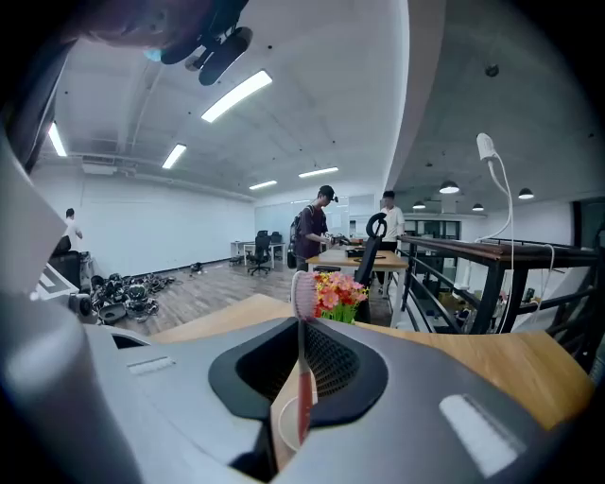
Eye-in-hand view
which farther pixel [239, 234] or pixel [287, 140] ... Pixel [239, 234]
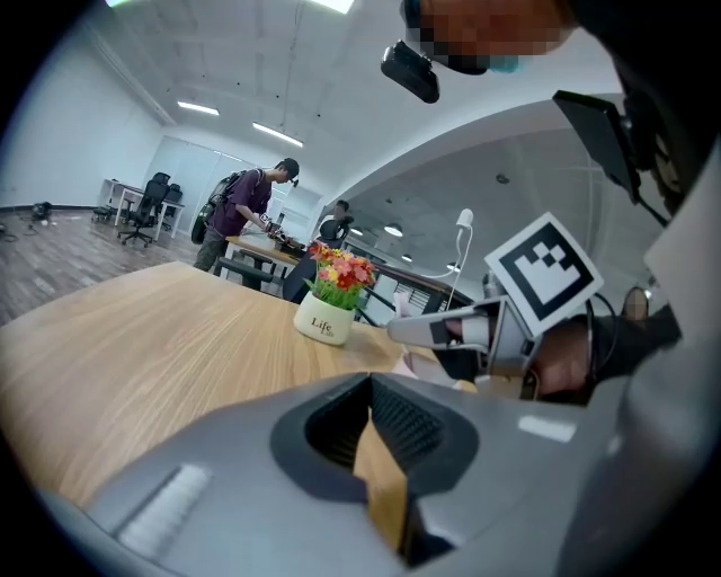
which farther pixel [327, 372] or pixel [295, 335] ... Pixel [295, 335]
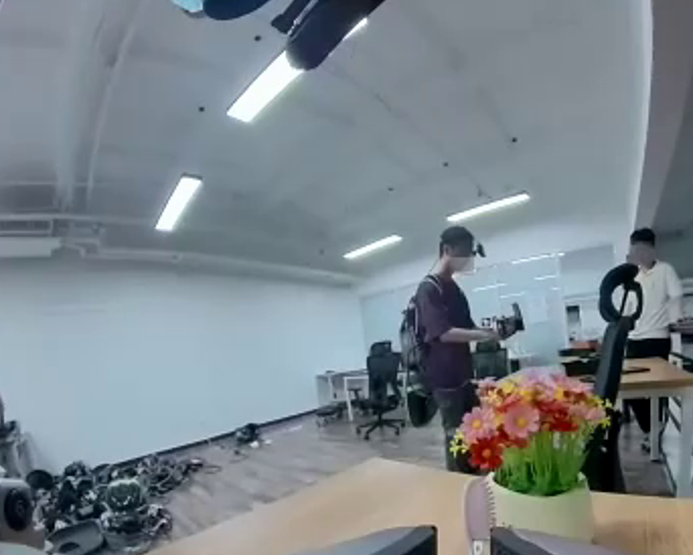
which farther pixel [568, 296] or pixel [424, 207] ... Pixel [424, 207]
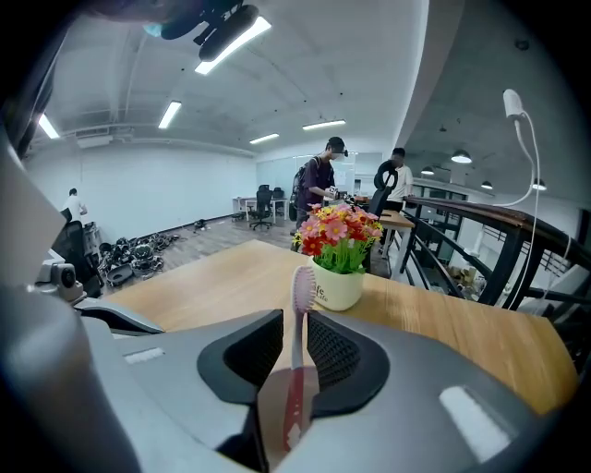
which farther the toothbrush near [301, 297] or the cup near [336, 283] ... The cup
